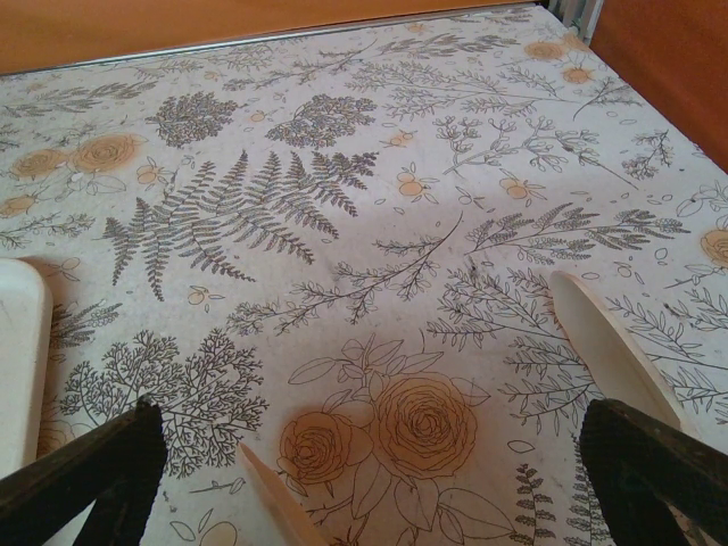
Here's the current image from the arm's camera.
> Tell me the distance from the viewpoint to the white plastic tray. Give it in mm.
203 mm
